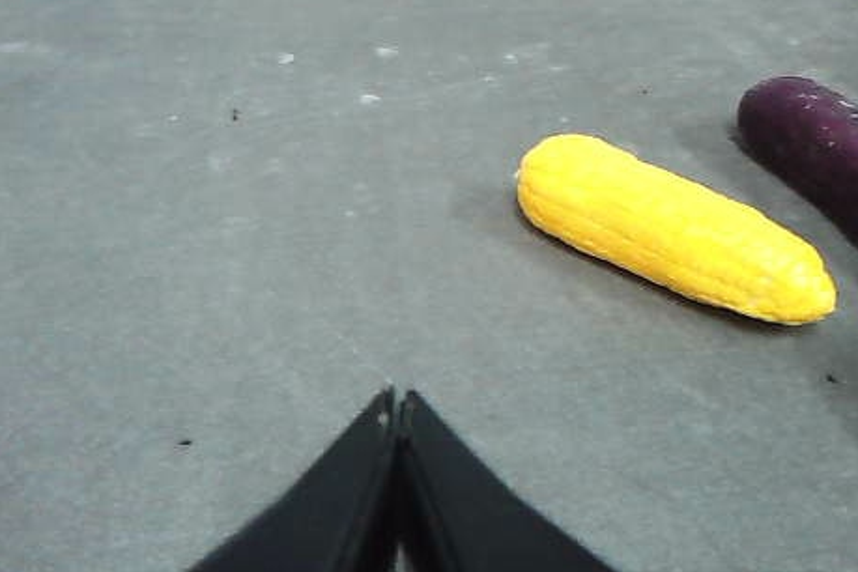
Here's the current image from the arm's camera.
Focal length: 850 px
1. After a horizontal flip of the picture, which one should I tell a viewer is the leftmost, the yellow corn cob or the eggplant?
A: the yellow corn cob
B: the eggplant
B
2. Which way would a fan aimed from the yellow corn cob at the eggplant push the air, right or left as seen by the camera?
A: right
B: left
A
